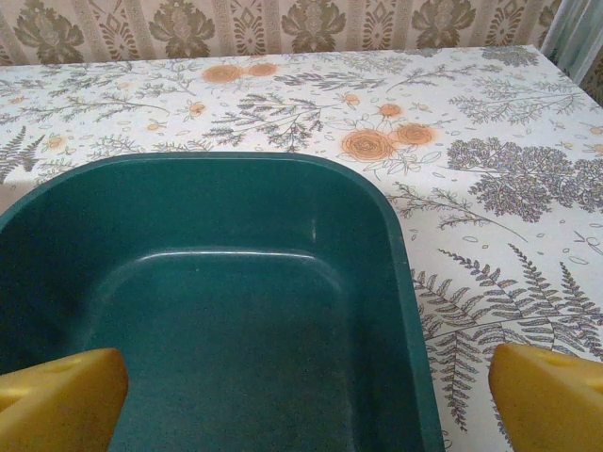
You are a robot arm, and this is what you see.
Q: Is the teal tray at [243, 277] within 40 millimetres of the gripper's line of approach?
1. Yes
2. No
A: 2. No
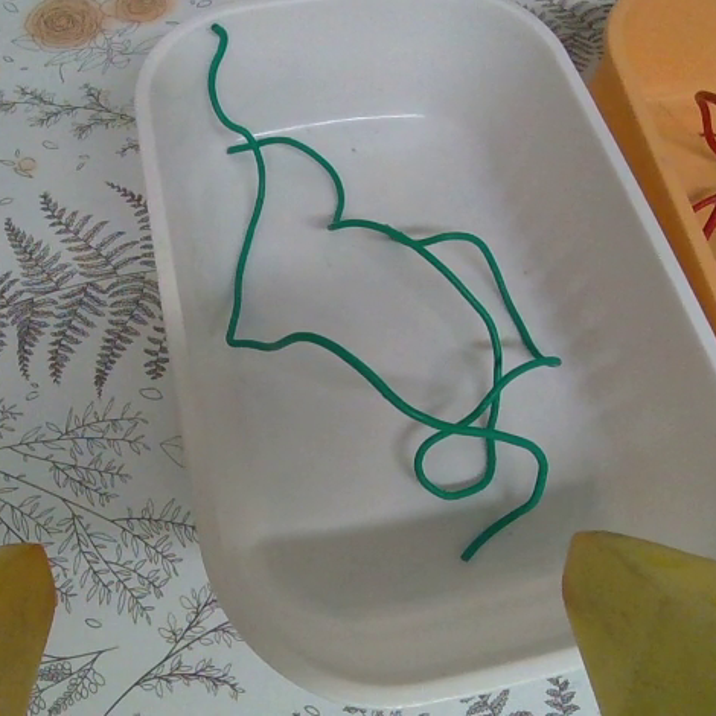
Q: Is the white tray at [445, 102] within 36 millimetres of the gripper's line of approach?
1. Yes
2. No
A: 2. No
